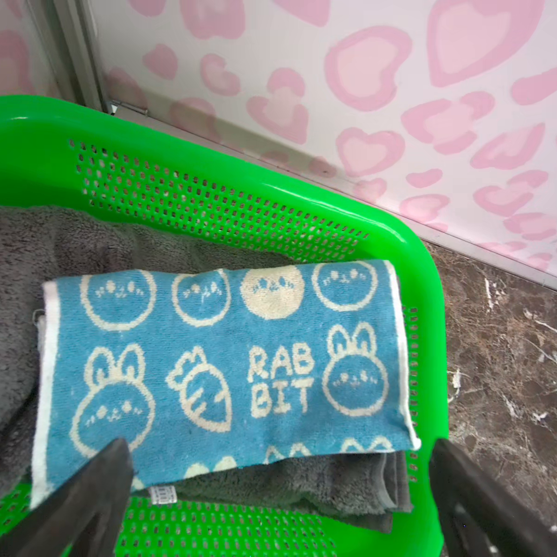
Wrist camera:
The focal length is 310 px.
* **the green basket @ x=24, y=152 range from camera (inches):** 8
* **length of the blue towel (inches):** 9
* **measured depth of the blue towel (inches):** 9
